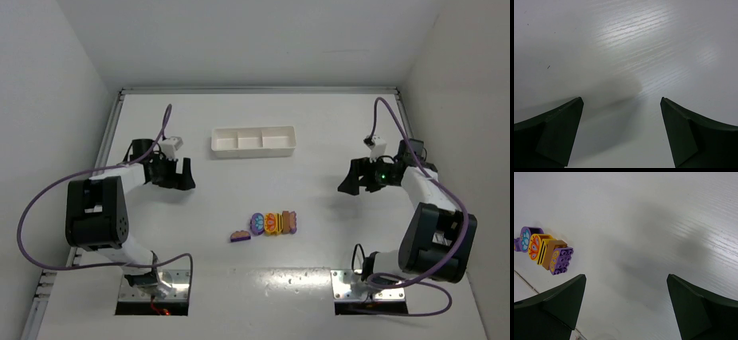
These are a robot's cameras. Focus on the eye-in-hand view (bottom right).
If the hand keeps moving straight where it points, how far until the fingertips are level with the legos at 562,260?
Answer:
The legos at 562,260 is 9.8 cm ahead.
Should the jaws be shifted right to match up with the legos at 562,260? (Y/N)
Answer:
N
